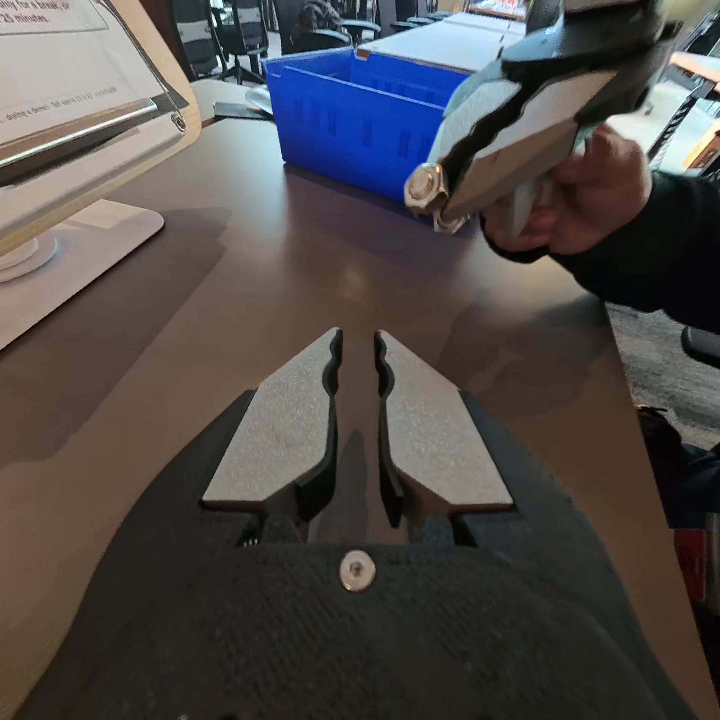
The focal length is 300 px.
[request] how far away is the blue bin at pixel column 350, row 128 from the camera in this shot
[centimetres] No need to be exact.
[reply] Approx. 35 centimetres
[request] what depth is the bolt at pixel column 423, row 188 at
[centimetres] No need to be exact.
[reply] Approx. 12 centimetres
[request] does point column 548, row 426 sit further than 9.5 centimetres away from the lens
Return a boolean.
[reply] True
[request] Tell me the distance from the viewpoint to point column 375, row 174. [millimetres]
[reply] Approx. 374 millimetres
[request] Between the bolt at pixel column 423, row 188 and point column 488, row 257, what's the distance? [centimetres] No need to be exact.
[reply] Approx. 24 centimetres
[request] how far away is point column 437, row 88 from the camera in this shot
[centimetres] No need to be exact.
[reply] Approx. 45 centimetres
